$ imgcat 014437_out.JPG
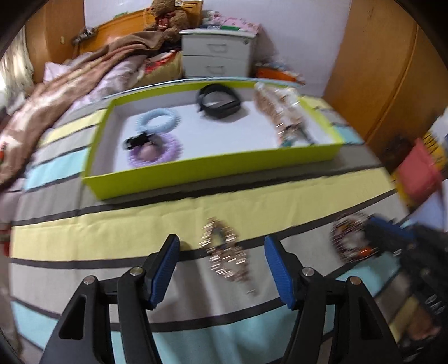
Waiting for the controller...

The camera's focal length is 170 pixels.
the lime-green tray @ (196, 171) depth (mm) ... 140
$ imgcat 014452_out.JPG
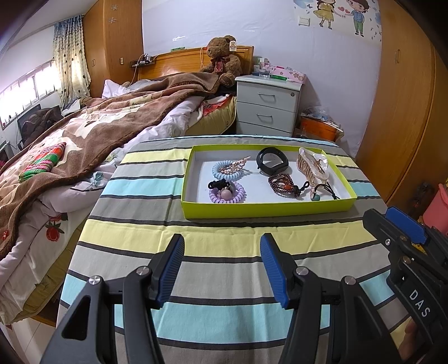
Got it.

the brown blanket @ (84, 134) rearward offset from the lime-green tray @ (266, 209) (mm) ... 408
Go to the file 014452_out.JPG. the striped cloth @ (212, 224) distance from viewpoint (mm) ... 231
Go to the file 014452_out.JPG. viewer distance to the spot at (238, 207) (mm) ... 219
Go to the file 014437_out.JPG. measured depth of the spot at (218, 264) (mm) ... 118
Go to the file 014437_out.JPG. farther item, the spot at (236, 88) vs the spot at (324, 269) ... spot at (236, 88)
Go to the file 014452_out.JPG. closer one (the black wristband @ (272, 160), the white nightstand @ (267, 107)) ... black wristband
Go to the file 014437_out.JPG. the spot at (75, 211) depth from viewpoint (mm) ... 125
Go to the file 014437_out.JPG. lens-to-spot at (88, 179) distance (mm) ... 109
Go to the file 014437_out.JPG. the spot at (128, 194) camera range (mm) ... 139
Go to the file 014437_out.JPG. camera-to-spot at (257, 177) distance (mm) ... 163
